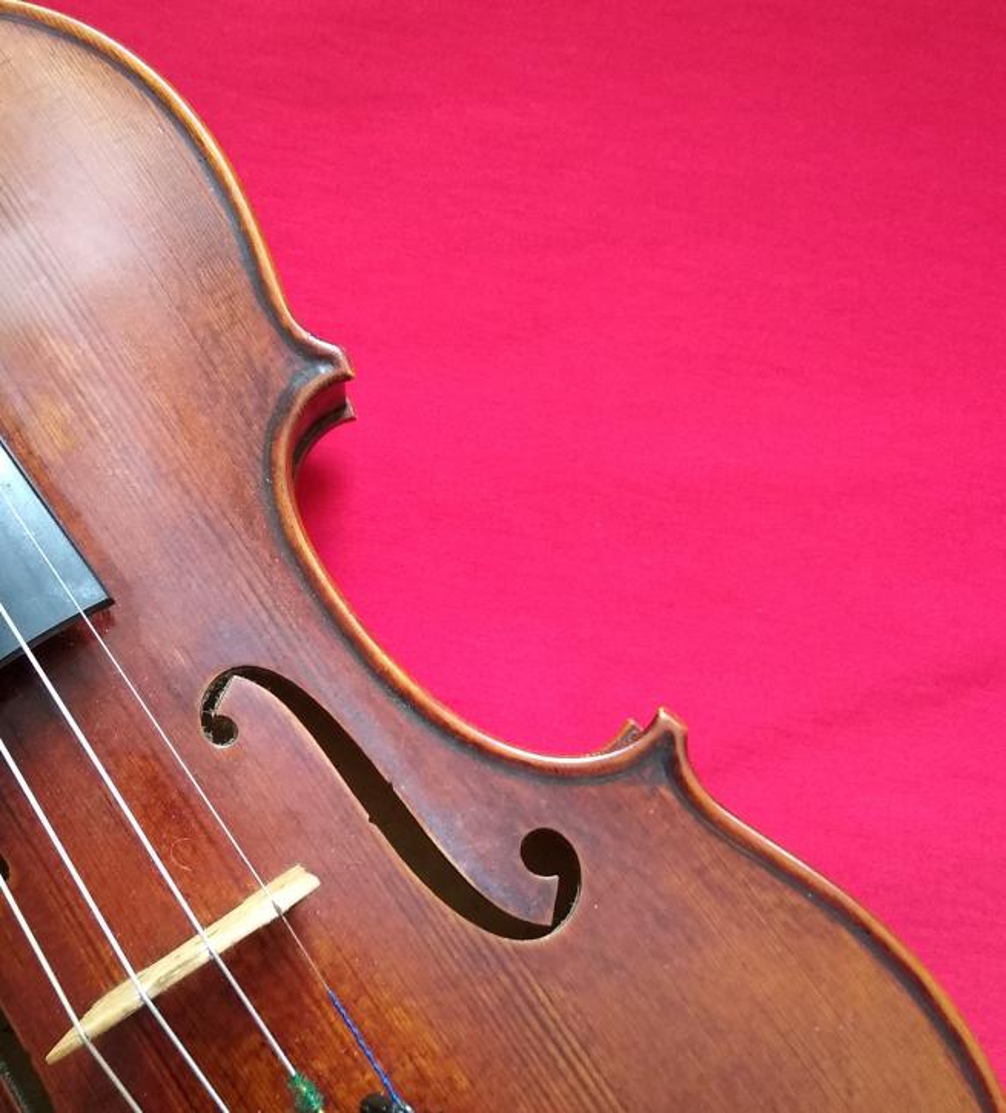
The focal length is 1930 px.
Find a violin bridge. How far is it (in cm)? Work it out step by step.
Pixel: (191, 955)
Endpoints: (46, 1056), (314, 875)
Apparent size = sqrt((314 - 46)^2 + (1056 - 875)^2) = 323 px
Real size: about 4.3 cm
Depth = focal length * real size / apparent size = 1930 * 4.3 / 323 = 25.7 cm
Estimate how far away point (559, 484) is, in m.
0.343
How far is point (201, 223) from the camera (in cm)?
28.9
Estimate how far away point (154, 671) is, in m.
0.274
